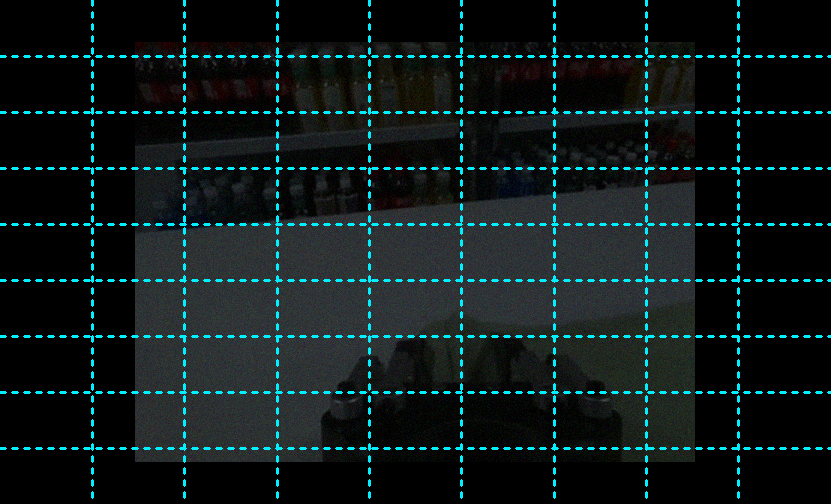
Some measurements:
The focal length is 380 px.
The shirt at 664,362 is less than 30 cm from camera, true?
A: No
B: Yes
B
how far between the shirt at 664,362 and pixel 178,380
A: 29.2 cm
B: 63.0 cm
A
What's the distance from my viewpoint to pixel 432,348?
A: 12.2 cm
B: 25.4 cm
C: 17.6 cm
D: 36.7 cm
B
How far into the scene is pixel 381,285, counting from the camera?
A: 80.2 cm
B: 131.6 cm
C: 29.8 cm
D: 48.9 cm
C
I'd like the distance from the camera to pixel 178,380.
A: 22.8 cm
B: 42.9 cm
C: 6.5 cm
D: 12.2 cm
A
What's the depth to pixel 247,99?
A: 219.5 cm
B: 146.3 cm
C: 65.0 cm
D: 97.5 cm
D
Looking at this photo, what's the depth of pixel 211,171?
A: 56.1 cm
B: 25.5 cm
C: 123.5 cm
C
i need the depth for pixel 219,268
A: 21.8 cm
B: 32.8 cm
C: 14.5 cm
B
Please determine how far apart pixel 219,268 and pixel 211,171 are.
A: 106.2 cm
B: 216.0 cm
A
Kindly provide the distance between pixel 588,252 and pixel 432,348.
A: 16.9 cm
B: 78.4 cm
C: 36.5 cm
A
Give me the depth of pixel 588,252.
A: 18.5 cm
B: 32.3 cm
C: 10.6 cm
B
